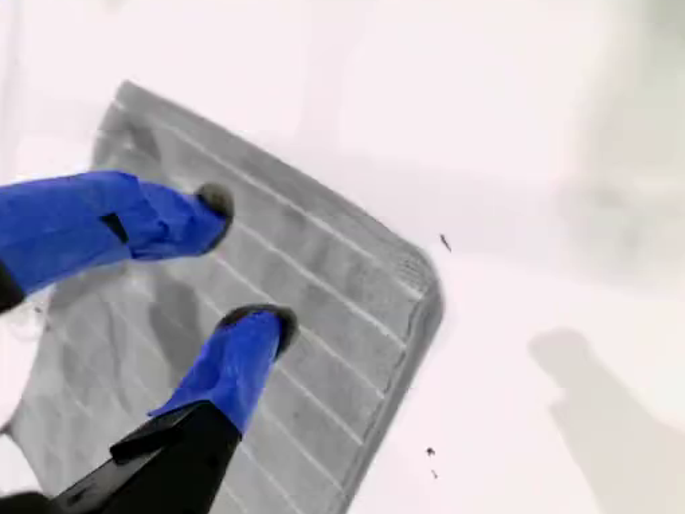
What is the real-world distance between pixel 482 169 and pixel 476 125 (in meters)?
0.02

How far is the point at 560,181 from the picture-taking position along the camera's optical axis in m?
0.20

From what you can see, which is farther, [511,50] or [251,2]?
[251,2]

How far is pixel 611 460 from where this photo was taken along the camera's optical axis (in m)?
0.19

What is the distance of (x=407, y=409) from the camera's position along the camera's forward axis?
9.18 inches

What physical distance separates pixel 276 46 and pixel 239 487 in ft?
0.69

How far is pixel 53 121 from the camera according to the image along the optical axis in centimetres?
41.4

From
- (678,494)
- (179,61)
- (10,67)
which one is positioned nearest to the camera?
(678,494)

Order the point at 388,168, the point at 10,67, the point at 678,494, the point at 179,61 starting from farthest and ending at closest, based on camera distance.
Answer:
the point at 10,67, the point at 179,61, the point at 388,168, the point at 678,494

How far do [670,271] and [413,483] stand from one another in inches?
4.59

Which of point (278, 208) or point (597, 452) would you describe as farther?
point (278, 208)

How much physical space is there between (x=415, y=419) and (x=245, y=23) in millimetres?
207

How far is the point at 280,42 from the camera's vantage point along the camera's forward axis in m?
0.29

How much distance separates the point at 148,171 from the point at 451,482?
0.23m

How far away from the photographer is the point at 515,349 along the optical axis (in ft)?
0.69

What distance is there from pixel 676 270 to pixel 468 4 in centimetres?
12.0

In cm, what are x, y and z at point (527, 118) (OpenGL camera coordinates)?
(6.4, 4.8, -21.3)

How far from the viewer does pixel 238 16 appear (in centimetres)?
30.6

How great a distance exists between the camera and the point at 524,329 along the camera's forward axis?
0.686 feet

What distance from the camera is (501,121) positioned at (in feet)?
0.72

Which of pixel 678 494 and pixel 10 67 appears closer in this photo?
pixel 678 494

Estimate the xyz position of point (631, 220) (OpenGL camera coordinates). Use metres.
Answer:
(0.089, 0.011, -0.192)

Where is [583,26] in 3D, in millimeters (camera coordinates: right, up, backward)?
(79, 76, -204)
